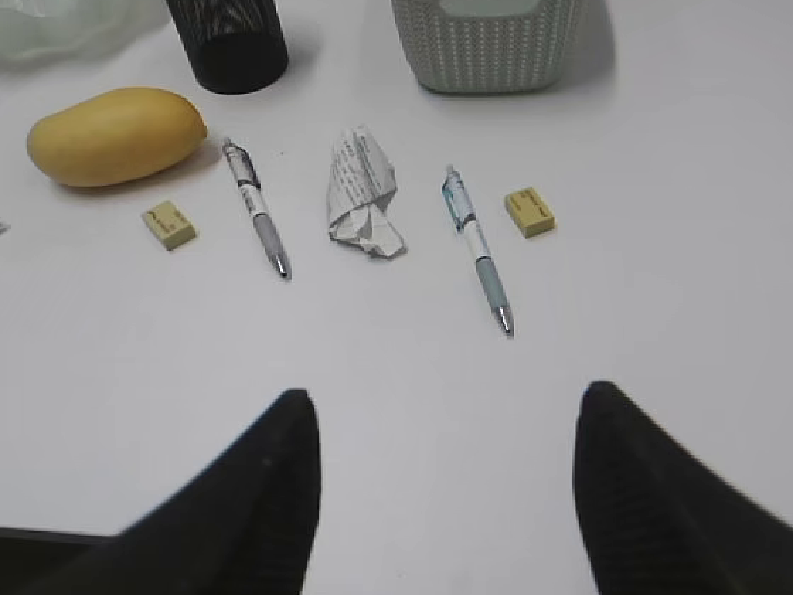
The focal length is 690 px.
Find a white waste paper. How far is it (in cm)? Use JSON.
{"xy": [363, 180], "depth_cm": 44.8}
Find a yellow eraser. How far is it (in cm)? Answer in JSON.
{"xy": [527, 206], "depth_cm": 45.1}
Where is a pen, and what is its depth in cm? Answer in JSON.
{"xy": [455, 191], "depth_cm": 46.7}
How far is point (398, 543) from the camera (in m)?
0.333
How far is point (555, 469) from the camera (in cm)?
35.1
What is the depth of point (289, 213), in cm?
47.2
